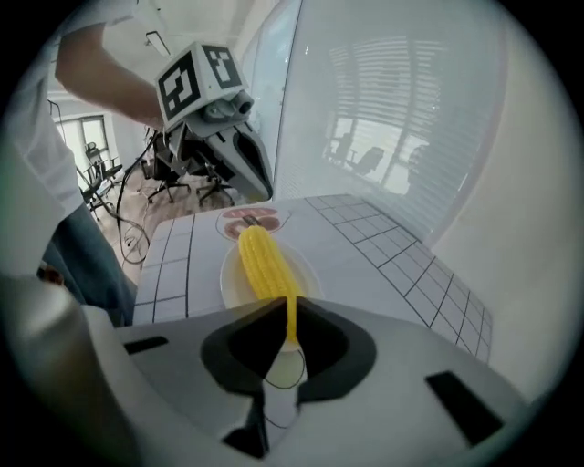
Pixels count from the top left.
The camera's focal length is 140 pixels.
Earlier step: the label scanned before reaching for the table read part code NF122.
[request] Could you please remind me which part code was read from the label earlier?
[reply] Part code NF122
[request] I'd like the distance from the camera to the corn cob at (263,259). Answer in mm.
[reply] approximately 150 millimeters
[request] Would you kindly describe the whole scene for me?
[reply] A gripper with black fingers reaches over a white table marked with black grid lines, where a yellow corn cob lies on a pale plate. A person on the left holds a second gripper device with black-and-white square markers on it. Behind them are office chairs, a wooden-looking floor and a glossy white board reflecting window blinds.
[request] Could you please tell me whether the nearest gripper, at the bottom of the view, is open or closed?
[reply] Its black fingers look nearly closed, with a thin yellow piece between them.
[request] What's the depth to the plate at (232,284) (mm)?
[reply] approximately 161 millimeters
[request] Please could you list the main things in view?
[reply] Corn cob, plate, table, two grippers, a person, office chairs, glossy white board
